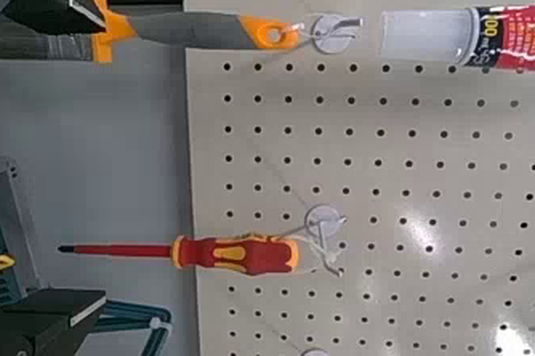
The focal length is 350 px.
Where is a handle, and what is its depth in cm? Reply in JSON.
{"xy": [253, 255], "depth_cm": 26.4}
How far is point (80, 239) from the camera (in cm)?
41.3
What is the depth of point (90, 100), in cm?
36.8
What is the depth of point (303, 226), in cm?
35.4
